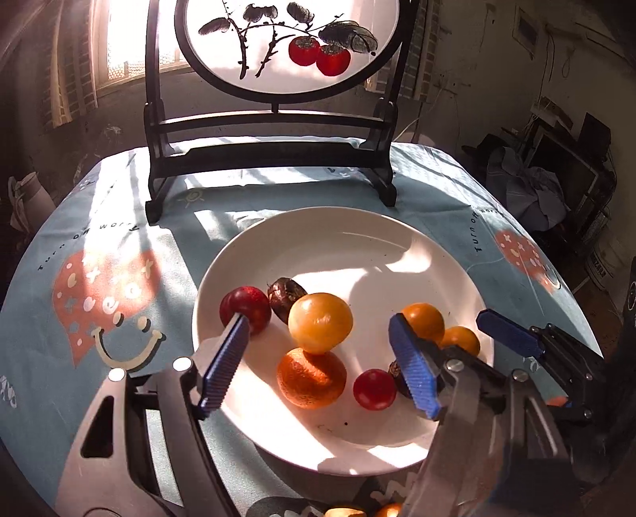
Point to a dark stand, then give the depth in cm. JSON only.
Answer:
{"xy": [274, 155], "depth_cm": 33.8}

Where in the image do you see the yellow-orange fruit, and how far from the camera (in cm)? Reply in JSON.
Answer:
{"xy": [320, 328], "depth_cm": 12.7}

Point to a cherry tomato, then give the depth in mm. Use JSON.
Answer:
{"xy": [374, 390], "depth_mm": 138}

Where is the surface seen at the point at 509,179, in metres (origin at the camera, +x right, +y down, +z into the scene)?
(0.825, -0.312, 0.780)

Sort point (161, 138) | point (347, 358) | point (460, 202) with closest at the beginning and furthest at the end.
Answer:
point (347, 358) → point (161, 138) → point (460, 202)

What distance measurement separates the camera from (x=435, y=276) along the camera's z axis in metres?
0.248

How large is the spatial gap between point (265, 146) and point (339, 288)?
9.10 inches

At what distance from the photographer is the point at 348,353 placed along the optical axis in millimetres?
186

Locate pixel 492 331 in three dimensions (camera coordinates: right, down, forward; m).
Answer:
(0.128, 0.058, 0.140)

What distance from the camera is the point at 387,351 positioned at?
19.0cm

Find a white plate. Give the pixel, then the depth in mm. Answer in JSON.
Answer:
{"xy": [358, 223], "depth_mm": 277}

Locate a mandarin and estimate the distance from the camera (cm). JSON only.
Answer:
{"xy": [312, 378], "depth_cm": 13.1}

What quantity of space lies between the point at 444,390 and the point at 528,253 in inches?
15.76

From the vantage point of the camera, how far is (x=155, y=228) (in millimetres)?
251

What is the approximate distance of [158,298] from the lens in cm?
19.3

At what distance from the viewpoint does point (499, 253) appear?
11.68 inches

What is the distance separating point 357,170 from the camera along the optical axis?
436mm

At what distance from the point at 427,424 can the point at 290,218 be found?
232 millimetres

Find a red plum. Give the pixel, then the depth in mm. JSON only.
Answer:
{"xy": [245, 304], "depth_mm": 163}

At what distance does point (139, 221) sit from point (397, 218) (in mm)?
364

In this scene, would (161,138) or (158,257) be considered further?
(161,138)

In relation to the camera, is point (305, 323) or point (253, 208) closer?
point (305, 323)

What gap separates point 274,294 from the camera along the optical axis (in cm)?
17.5
